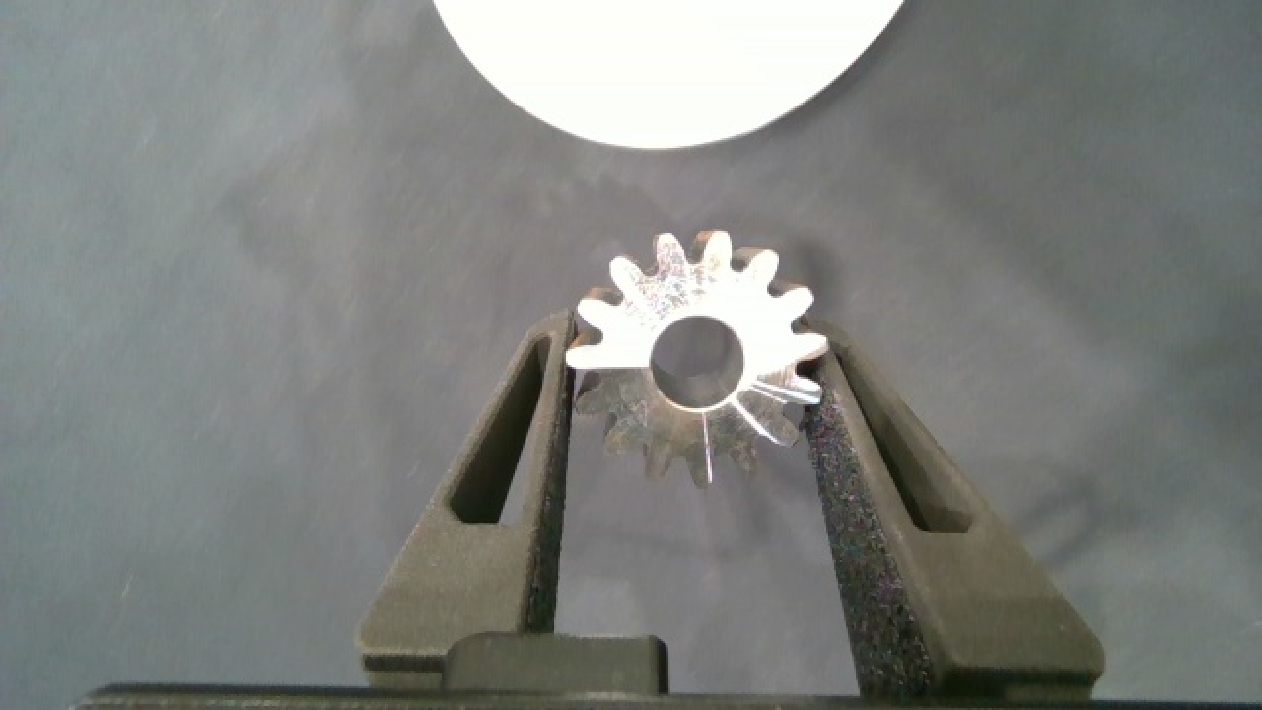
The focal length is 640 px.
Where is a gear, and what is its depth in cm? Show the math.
Pixel: (695, 417)
Endpoints: (611, 266), (777, 443)
Span in the image = sqrt((777 - 611)**2 + (443 - 266)**2) = 243 px
Actual span ~ 3.9 cm
Distance from the camera = focal length * actual span / span in the image = 640 * 3.9 / 243 = 10.3 cm
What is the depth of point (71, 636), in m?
0.22
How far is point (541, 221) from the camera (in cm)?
18.9
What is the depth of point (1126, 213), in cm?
17.6
